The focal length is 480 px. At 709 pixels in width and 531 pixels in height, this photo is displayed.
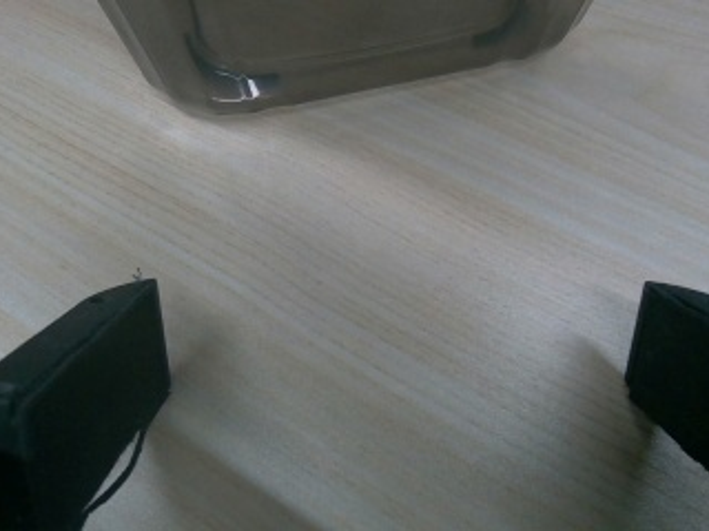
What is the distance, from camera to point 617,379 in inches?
3.86

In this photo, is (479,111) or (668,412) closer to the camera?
(668,412)

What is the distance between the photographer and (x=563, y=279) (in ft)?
0.35

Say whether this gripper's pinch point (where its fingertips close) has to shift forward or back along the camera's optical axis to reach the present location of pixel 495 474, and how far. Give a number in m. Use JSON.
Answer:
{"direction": "back", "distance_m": 0.022}

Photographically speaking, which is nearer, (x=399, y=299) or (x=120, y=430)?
(x=120, y=430)

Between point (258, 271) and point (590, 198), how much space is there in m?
0.08

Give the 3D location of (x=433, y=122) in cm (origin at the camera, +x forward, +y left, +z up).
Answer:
(12.8, -2.1, 3.8)

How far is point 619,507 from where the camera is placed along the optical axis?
0.287 feet

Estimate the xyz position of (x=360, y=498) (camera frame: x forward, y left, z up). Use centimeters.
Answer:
(8.8, -0.1, -4.3)

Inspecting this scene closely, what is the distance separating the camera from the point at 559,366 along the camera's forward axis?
9.9cm

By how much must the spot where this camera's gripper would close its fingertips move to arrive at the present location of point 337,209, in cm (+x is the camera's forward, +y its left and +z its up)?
(0.4, 1.3, 2.0)

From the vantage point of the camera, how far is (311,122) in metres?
0.13

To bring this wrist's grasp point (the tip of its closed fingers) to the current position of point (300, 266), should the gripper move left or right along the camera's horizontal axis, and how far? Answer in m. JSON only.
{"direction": "left", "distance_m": 0.021}

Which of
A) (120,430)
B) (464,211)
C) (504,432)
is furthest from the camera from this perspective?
(464,211)

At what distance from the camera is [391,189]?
4.68 inches

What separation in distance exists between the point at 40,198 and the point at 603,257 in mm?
136

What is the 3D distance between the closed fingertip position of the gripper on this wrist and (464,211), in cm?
2.7

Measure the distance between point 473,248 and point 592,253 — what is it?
28 millimetres

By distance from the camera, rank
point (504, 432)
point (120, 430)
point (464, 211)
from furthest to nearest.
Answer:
1. point (464, 211)
2. point (504, 432)
3. point (120, 430)

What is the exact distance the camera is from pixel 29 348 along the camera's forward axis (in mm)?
62

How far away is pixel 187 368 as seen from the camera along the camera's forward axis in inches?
3.90

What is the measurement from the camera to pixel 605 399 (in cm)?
9.6

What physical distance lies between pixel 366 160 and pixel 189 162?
0.04 m

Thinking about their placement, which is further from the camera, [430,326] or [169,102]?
[169,102]

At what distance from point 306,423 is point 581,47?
132 millimetres

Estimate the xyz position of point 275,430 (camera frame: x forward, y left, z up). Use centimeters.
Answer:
(9.4, 1.5, -3.2)

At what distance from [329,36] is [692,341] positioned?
118mm
